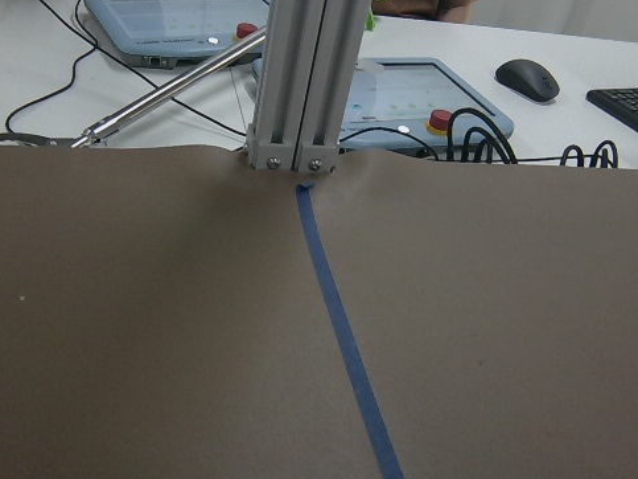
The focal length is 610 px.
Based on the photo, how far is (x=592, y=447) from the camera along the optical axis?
31.9 cm

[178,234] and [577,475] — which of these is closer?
[577,475]

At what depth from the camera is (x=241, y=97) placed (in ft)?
2.514

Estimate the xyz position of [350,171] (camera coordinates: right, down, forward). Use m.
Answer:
(0.025, -0.053, 0.479)

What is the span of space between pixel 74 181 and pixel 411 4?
105.1 centimetres

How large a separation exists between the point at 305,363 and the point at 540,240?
225 millimetres

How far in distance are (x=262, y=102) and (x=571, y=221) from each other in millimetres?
258

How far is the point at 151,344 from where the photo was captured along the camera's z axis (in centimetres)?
31.6

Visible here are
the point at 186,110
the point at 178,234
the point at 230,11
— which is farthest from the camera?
the point at 230,11

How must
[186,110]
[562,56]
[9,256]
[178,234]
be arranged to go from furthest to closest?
[562,56] → [186,110] → [178,234] → [9,256]

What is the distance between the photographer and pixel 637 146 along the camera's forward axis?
0.849 metres

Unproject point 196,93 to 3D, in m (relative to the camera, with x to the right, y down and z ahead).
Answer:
(-0.152, -0.181, 0.751)

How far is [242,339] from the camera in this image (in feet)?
1.082

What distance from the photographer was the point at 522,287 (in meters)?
0.409

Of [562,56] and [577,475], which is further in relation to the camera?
[562,56]

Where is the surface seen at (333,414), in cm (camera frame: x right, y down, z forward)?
(0.7, 8.5, 30.4)

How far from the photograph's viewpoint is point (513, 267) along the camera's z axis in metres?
0.423

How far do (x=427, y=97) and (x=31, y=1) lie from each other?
23.58 inches

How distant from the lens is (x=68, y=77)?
0.728 metres

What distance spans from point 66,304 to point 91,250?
45mm

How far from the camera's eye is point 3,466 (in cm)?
25.4

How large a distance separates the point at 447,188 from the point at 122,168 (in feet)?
0.814

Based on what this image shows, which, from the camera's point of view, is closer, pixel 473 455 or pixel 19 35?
pixel 473 455
